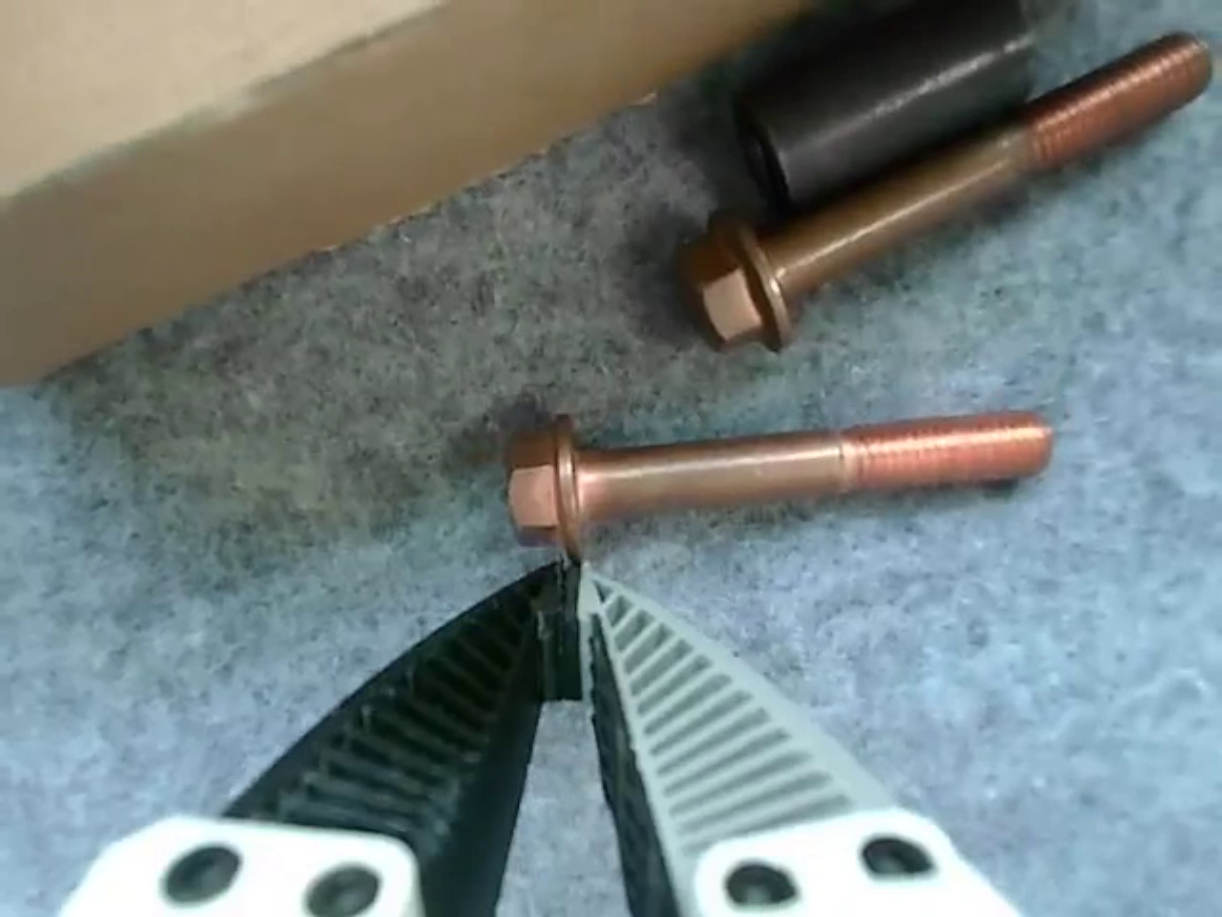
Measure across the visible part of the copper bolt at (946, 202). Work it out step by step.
Real size ~ 6.5 cm
Endpoints: (696, 301), (1160, 119)
Size in pixels = sqrt((1160 - 696)**2 + (301 - 119)**2) = 498 px
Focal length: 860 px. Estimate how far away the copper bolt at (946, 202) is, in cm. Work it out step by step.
Depth = focal length * real size / size in pixels = 860 * 6.5 / 498 = 11.2 cm
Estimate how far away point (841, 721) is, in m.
0.125
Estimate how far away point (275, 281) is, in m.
0.123
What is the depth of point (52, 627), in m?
0.130
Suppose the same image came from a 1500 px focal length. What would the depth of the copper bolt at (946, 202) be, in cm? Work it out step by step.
Depth = focal length * real size / size in pixels = 1500 * 6.5 / 498 = 19.6 cm
